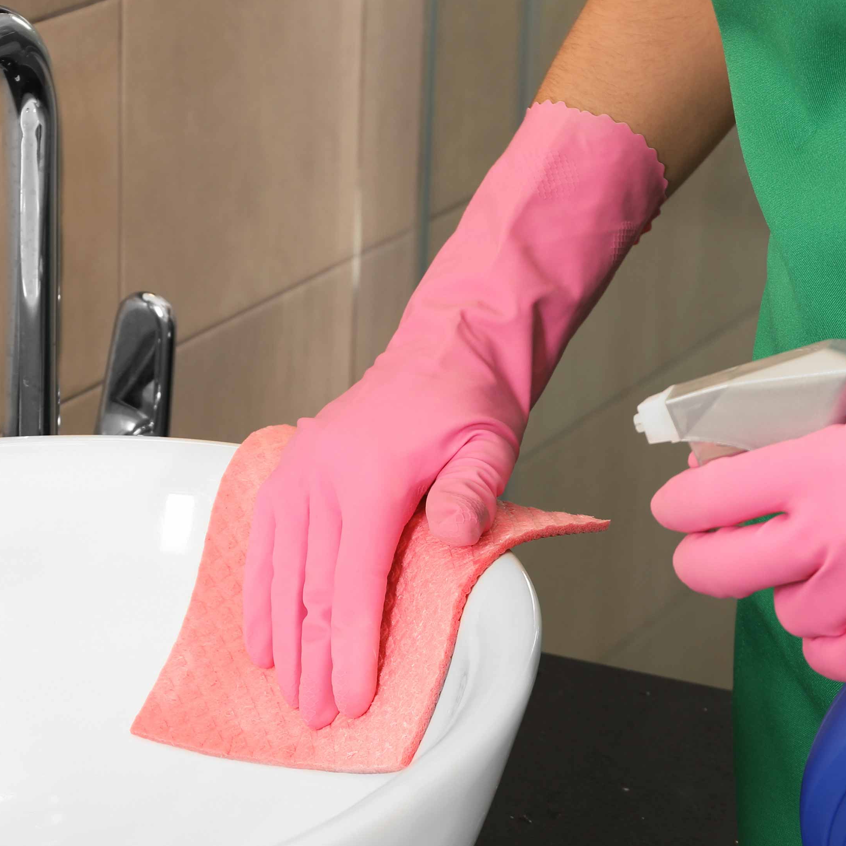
1. Measure the pink cleaning cloth at [255, 701] for me, longest side. Give it in centimetres. Just the number.
20.0
